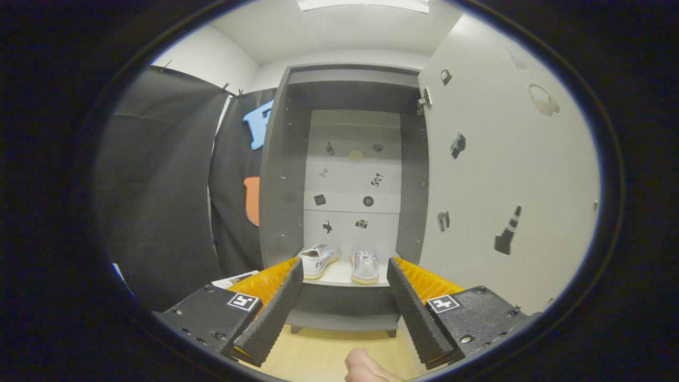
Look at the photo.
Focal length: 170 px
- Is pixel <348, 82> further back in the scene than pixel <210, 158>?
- No.
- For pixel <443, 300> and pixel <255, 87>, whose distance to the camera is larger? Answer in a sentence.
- Between pixel <443, 300> and pixel <255, 87>, the more distant from the lens is pixel <255, 87>.
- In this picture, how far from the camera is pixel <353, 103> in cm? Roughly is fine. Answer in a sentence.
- The depth of pixel <353, 103> is 53 cm.
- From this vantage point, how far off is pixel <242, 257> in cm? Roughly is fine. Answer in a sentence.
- The depth of pixel <242, 257> is 82 cm.
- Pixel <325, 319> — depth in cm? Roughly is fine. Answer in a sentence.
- As far as I can tell, pixel <325, 319> is 39 cm from the camera.
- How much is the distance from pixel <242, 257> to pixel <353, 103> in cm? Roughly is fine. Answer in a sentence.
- The estimated distance from pixel <353, 103> to pixel <242, 257> is 104 cm.
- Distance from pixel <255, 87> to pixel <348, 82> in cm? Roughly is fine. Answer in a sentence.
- Pixel <255, 87> lies at a distance from pixel <348, 82> of about 129 cm.
